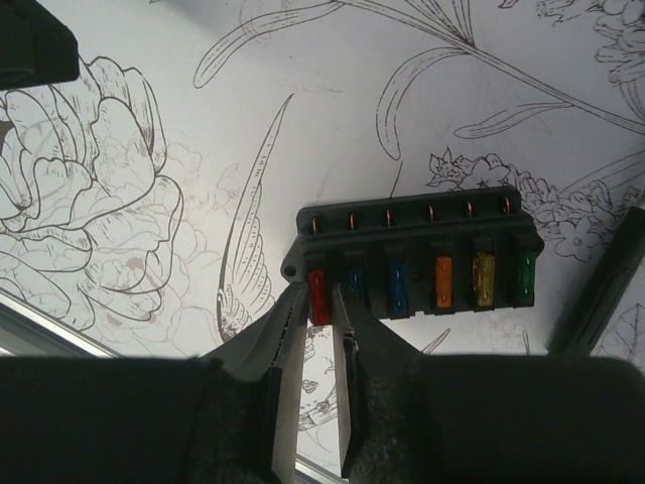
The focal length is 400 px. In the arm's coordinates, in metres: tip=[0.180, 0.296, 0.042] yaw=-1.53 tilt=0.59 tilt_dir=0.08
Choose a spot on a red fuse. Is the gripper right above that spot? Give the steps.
Red fuse: pixel (316, 277)
Where the gripper would land: (311, 288)
Error right in the picture ~ 0.002 m
Error up in the picture ~ 0.004 m
Picture right, in the arm's axes = (cos(yaw), sin(yaw)) = (cos(-1.53), sin(-1.53)) = (0.041, -0.999)
Picture up, in the arm's axes = (-sin(yaw), cos(yaw)) = (0.999, 0.041)
Move = error right * picture right + error up * picture up = 0.002 * (0.041, -0.999) + 0.004 * (0.999, 0.041) = (0.004, -0.002) m
Target = tip + move = (0.180, 0.296) + (0.004, -0.002) = (0.184, 0.294) m
Distance to move = sqrt(0.004**2 + (-0.002)**2) = 0.004 m
Lined up (within 0.02 m)? 0.004 < 0.02, so yes
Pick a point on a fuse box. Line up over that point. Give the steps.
Fuse box: pixel (448, 252)
Where the gripper would land: (311, 288)
Error right in the picture ~ 0.052 m
Error up in the picture ~ 0.015 m
Picture right, in the arm's axes = (cos(yaw), sin(yaw)) = (cos(-1.53), sin(-1.53)) = (0.041, -0.999)
Picture up, in the arm's axes = (-sin(yaw), cos(yaw)) = (0.999, 0.041)
Move = error right * picture right + error up * picture up = 0.052 * (0.041, -0.999) + 0.015 * (0.999, 0.041) = (0.017, -0.051) m
Target = tip + move = (0.180, 0.296) + (0.017, -0.051) = (0.197, 0.245) m
Distance to move = sqrt(0.017**2 + (-0.051)**2) = 0.054 m
Already lined up (within 0.02 m)? 0.054 >= 0.02, so no
